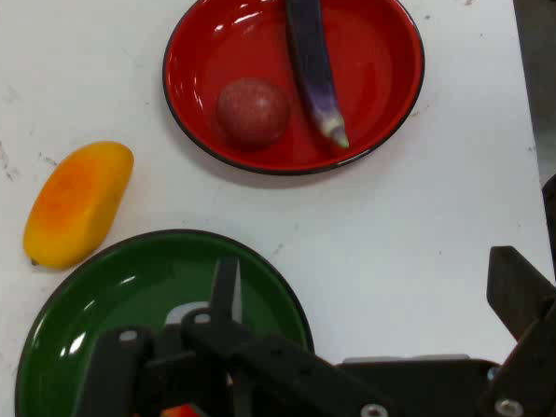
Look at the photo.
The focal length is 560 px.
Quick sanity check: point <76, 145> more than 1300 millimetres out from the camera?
No.
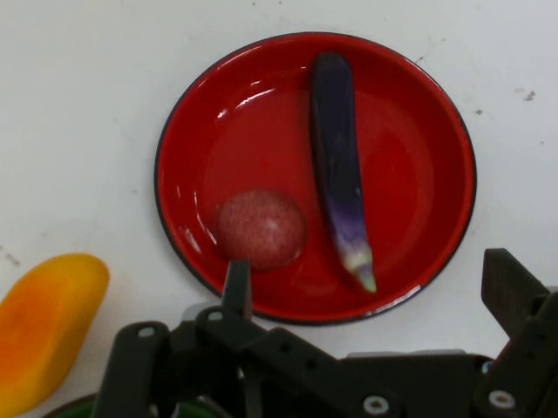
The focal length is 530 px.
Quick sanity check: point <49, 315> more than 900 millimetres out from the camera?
No.
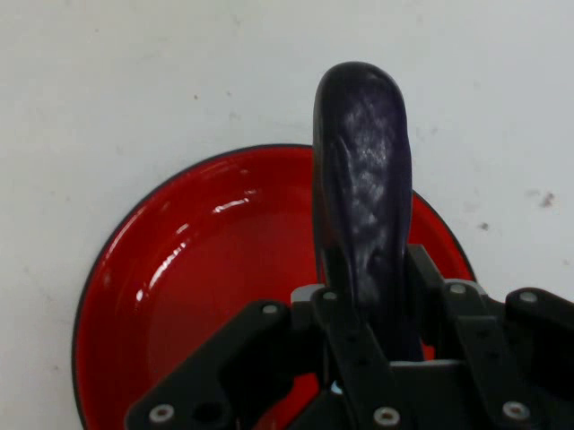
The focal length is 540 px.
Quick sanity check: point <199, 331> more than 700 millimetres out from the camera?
No.
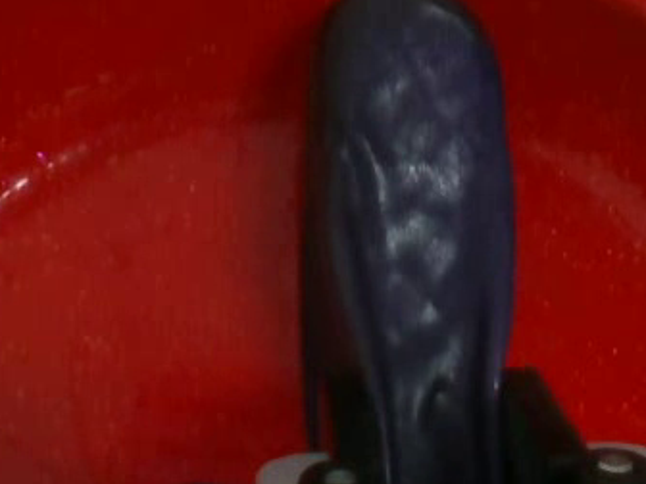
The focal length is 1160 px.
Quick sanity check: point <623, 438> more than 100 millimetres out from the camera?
Yes.
